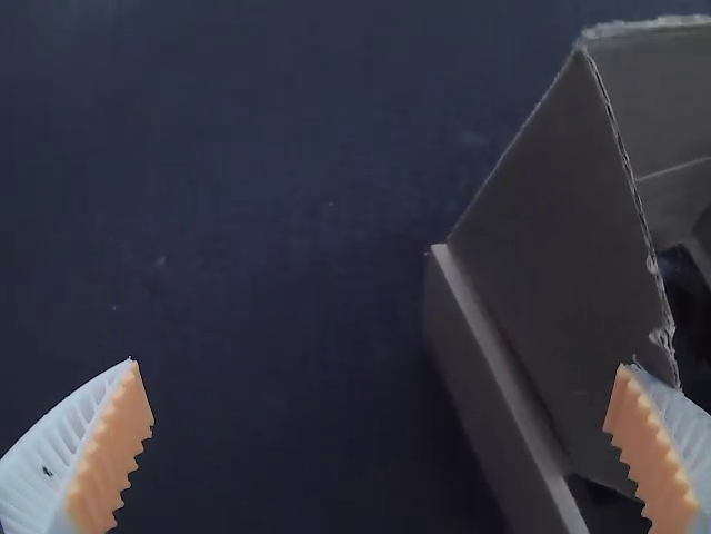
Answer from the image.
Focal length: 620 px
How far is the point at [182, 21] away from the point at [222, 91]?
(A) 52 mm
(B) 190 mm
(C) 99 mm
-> (C)
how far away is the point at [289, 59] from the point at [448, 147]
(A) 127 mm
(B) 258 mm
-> (A)
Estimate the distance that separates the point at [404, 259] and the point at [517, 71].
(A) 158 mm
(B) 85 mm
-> (A)
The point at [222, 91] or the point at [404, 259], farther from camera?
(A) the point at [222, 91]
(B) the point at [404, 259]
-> (A)
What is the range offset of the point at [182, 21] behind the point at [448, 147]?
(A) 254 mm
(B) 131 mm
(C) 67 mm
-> (C)
